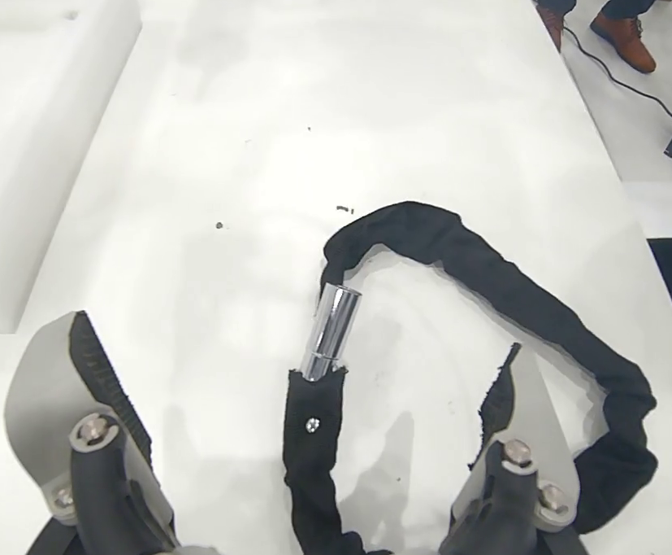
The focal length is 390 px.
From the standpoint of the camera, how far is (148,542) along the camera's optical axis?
0.061 m

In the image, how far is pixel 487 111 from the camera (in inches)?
13.06

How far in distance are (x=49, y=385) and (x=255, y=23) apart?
379 mm

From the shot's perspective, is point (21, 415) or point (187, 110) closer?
point (21, 415)

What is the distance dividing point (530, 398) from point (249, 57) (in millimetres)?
346

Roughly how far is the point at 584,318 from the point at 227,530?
0.777 feet

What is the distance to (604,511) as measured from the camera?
0.166 metres

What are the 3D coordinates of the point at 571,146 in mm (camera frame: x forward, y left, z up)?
(321, -183, 101)

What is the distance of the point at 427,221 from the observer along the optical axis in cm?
24.2

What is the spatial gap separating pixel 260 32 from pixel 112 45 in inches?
4.88

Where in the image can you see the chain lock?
(583, 341)

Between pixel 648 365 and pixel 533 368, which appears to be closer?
pixel 533 368

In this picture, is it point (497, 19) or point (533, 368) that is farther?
point (497, 19)

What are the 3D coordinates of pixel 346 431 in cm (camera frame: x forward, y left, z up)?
(19.6, -0.6, -8.0)

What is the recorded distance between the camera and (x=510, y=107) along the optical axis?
1.104ft

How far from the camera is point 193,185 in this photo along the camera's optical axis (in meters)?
0.268

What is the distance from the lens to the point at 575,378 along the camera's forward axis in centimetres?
22.2

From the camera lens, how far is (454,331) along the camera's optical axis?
231 millimetres
